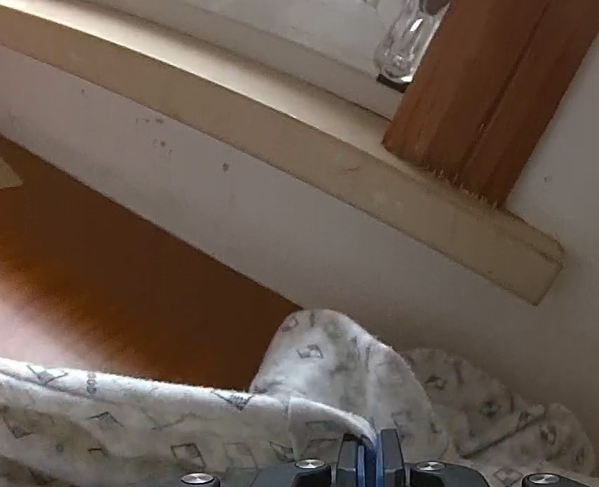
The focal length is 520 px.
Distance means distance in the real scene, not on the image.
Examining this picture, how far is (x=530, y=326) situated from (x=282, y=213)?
0.545ft

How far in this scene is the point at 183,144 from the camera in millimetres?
341

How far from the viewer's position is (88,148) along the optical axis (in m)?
0.374

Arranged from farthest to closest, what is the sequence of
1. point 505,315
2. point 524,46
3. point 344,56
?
point 344,56 > point 505,315 > point 524,46

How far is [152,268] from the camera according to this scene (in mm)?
333

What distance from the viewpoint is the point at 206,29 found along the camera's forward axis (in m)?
0.419

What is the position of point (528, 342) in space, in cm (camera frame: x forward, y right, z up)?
(28.9, 13.7, -5.8)

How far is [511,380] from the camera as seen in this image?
0.298 meters

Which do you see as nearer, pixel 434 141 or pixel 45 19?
pixel 434 141

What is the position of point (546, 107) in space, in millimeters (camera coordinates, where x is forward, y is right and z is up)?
(251, 127, 76)

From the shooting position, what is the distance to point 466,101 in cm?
26.4

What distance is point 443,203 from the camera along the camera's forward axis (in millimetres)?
273

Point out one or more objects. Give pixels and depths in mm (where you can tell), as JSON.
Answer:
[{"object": "sill", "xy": [220, 81], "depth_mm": 292}, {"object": "garment", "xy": [11, 409]}]

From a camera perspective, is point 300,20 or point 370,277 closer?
point 370,277

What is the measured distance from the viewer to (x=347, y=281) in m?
0.324

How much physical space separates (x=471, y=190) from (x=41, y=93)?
0.337 metres

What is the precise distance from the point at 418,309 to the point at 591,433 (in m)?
0.143

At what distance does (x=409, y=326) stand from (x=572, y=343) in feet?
0.332
